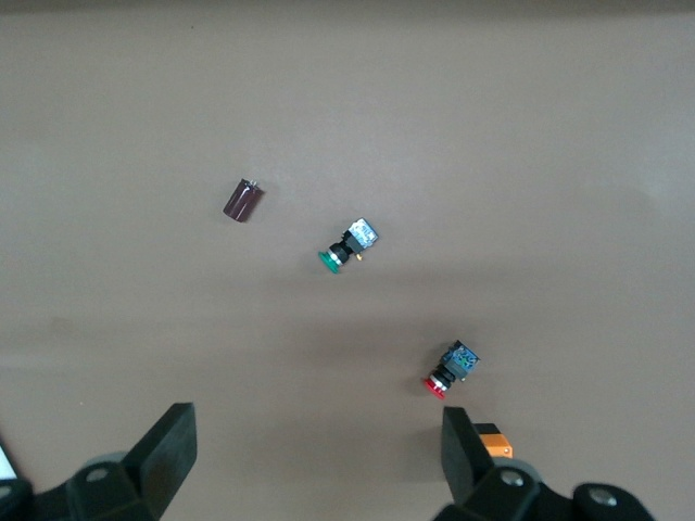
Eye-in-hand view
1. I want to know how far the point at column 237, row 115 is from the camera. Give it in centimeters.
Around 55.6 cm.
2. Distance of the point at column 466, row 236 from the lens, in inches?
Around 22.5 in.
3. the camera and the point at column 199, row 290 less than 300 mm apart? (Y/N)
N.
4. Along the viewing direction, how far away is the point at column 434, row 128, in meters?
Around 0.557 m.
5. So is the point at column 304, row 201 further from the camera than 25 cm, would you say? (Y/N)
Y.
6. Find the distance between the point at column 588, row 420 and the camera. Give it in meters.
Around 0.601 m.
